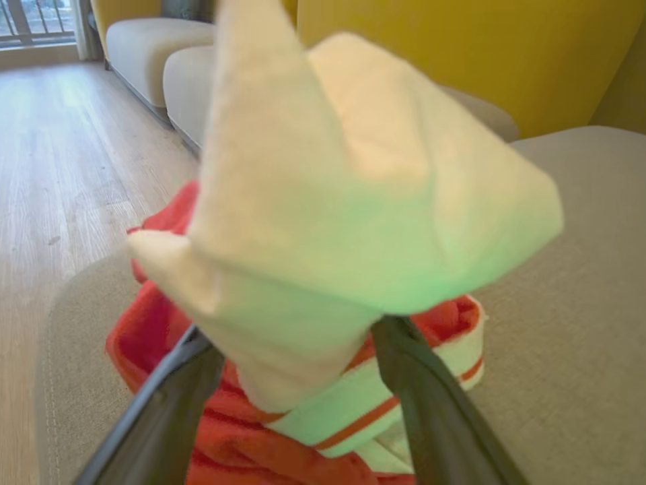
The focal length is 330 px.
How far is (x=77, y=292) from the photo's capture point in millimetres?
251

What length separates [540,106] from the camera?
78.4 cm

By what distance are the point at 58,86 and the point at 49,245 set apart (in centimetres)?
187.2

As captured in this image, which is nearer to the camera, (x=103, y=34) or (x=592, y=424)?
(x=592, y=424)

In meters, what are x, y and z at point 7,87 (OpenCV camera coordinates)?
(-2.051, -1.009, 1.947)

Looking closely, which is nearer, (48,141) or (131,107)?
(48,141)

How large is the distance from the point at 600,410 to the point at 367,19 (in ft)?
4.135

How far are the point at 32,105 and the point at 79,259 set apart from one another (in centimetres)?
156.8

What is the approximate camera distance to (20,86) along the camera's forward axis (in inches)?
78.28

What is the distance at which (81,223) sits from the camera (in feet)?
2.932

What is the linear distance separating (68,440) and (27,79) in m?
3.039

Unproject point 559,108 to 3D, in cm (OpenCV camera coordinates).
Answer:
(53.9, -30.6, 78.3)

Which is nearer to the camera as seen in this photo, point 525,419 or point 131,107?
point 525,419

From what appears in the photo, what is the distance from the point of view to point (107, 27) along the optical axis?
2.067 meters

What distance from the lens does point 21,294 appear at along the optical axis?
68.3cm

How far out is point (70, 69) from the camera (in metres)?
2.381

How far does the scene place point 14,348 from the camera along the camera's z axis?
57.9cm

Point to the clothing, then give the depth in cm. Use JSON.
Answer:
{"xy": [151, 330], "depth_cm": 15.0}

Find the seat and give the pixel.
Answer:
(608, 302)
